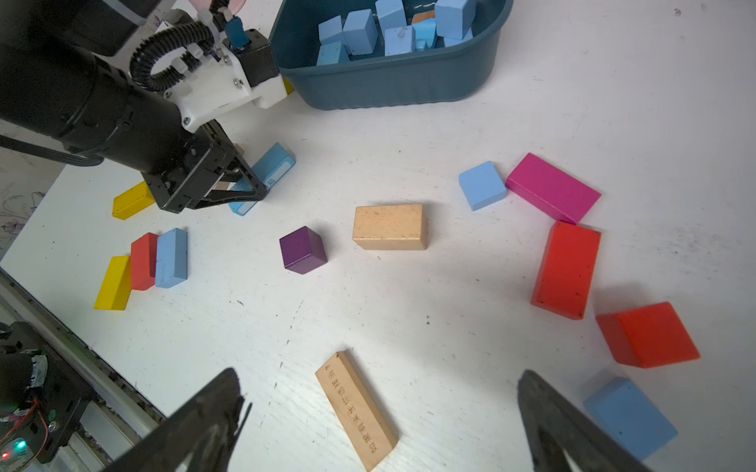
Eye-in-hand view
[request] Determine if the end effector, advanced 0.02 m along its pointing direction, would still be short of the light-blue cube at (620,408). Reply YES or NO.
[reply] YES
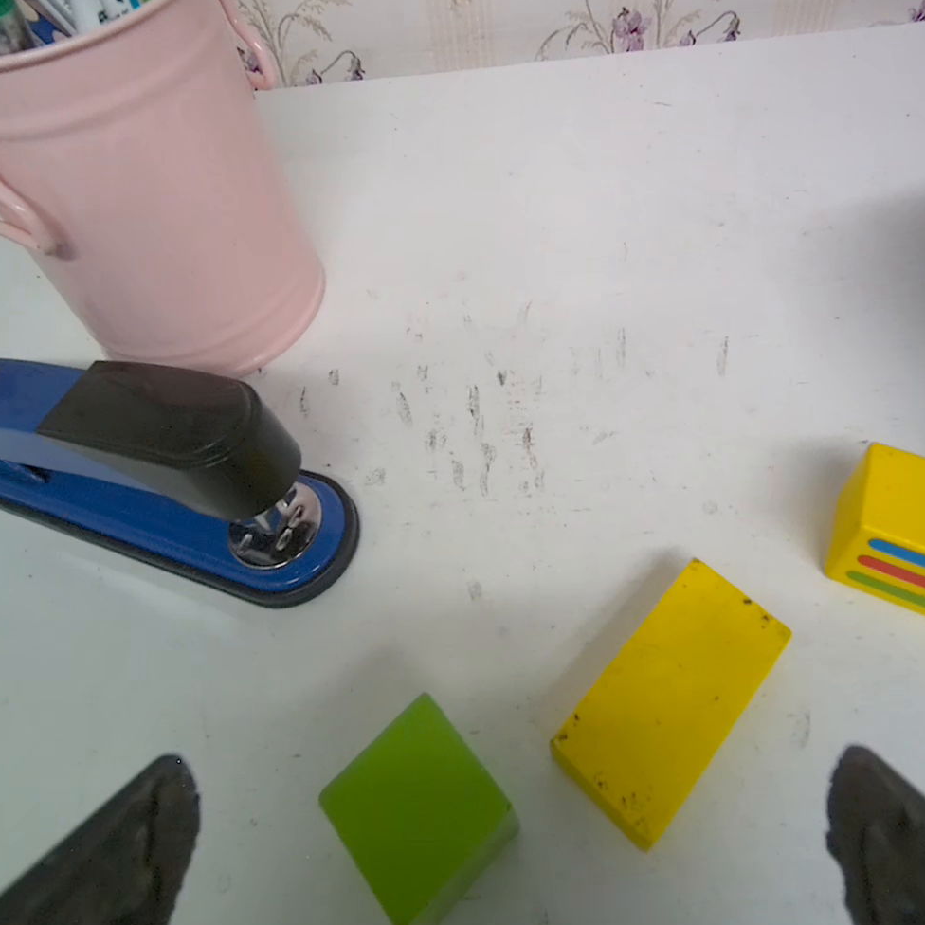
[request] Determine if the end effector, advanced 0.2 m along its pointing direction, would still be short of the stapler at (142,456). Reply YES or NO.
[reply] NO
